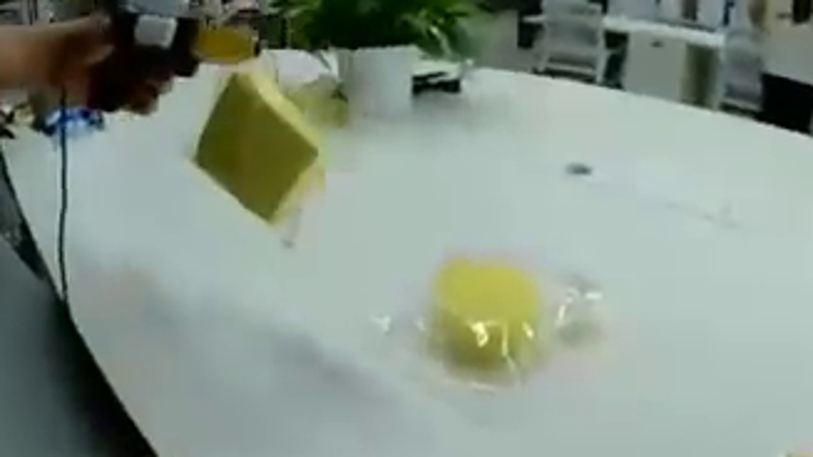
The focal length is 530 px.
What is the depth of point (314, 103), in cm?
84.4
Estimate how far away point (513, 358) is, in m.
0.357
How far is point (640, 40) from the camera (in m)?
2.948
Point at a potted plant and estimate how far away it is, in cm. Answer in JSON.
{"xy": [381, 6], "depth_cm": 82.5}
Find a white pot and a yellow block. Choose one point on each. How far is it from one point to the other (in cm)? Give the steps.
White pot: at (374, 75), depth ~ 88.7 cm
Yellow block: at (259, 147), depth ~ 30.2 cm
Gap in the image plane ~ 24.0 cm
Depth gap = 88.7 - 30.2 = 58.5 cm
Straight-line distance = sqrt(gap in the image plane**2 + depth gap**2) = sqrt(24.0**2 + 58.5**2) = 63.2 cm
